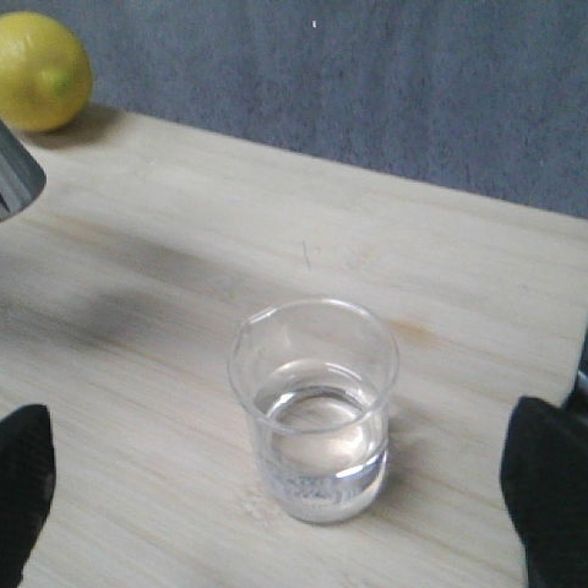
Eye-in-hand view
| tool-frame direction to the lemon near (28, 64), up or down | up |
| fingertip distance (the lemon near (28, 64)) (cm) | 30.2 |
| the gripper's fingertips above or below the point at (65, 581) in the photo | above |
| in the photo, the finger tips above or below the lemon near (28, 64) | below |
